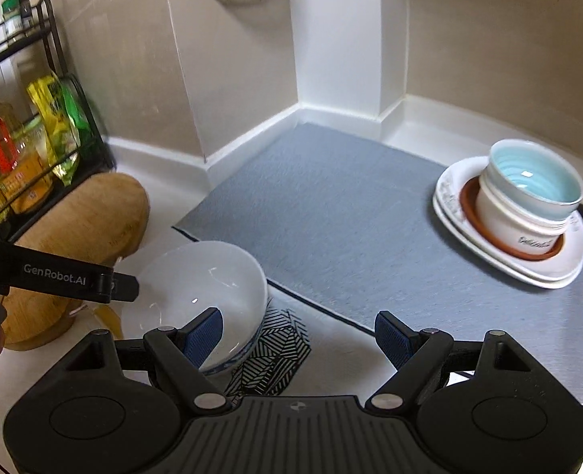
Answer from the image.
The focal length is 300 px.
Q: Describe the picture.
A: A black two-fingered gripper reaches over a counter with a white cup-like vessel near its left finger, stacked dishes on a grey surface at the right, and a brown rounded object and a black rack at the left.
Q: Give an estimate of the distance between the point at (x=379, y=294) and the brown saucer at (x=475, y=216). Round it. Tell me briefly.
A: Estimated: 15cm.
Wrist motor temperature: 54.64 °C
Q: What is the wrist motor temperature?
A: The wrist motor temperature is 54.64 °C.
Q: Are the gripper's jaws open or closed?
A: Open, set wide apart
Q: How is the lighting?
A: The scene is brightly and fairly evenly lit.
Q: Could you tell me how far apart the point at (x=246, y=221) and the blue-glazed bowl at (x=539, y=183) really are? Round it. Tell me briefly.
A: Close to 36cm.
